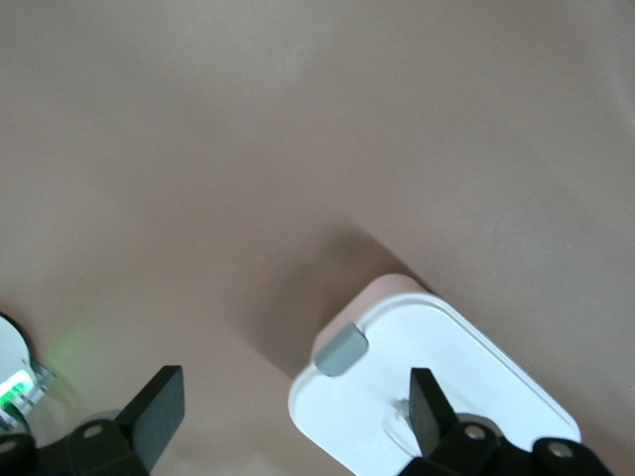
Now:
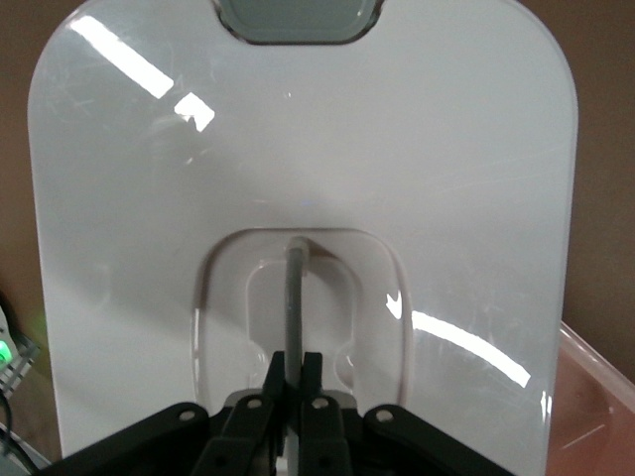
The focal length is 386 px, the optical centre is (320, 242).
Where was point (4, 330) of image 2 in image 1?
[26, 362]
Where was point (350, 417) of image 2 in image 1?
on the gripper
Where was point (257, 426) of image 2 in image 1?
on the gripper
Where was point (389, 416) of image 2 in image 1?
on the gripper
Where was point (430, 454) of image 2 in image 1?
on the gripper
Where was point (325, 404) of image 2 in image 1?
on the gripper
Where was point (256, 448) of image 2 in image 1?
on the gripper
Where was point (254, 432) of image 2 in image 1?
on the gripper
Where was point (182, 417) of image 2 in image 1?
on the gripper
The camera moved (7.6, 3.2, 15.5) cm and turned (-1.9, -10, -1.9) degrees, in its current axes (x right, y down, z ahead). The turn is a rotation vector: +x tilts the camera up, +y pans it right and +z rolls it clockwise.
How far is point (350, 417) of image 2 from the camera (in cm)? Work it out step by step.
Same point in image 1: it moves with the camera, so can't triangulate
Estimated depth: about 11.8 cm
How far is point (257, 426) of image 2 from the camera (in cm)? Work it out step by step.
Same point in image 1: it moves with the camera, so can't triangulate
Estimated depth: about 10.5 cm
